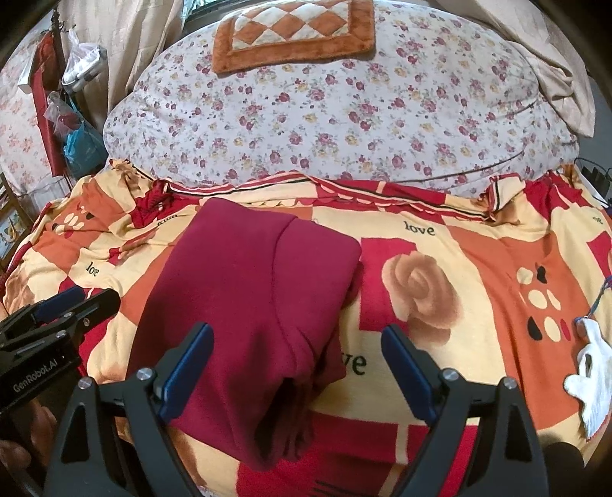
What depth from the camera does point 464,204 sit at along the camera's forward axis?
0.38 metres

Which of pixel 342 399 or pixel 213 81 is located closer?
pixel 342 399

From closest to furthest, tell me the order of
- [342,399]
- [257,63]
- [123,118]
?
[342,399], [257,63], [123,118]

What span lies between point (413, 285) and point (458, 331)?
0.256ft

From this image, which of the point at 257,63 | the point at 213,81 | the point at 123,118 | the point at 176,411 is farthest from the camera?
the point at 123,118

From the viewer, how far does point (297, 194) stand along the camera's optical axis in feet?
1.50

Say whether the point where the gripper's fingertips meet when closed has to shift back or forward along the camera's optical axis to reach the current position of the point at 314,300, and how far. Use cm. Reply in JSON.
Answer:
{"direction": "forward", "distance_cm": 5.1}

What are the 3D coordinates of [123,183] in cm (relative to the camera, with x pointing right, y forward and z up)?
(-47.4, 49.3, 21.4)

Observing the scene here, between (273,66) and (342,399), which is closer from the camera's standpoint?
(342,399)

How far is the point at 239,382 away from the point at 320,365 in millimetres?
65

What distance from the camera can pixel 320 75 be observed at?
1.283ft

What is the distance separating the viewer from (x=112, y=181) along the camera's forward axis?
1.618 ft

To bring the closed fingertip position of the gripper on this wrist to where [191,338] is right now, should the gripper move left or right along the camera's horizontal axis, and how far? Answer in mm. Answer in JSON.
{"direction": "left", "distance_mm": 46}

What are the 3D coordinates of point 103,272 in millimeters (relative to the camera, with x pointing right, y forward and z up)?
(-377, 347, -22)

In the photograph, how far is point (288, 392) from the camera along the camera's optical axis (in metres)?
0.15

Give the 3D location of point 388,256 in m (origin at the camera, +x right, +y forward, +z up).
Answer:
(0.122, 0.293, 0.007)

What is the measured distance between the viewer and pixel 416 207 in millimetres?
391

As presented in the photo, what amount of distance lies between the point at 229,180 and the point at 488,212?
1.885 ft

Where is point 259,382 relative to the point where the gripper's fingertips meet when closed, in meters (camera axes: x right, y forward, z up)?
(-0.026, 0.012, -0.044)

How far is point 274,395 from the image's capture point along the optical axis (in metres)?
0.14

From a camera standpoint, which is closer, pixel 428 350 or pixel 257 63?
pixel 428 350

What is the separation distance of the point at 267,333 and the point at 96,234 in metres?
0.52

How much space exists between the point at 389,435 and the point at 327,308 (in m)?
0.12

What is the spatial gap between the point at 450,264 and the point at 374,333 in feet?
0.52

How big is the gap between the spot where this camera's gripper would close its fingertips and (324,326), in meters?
0.05

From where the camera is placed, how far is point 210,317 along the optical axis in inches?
7.12

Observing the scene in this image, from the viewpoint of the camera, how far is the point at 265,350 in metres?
0.15
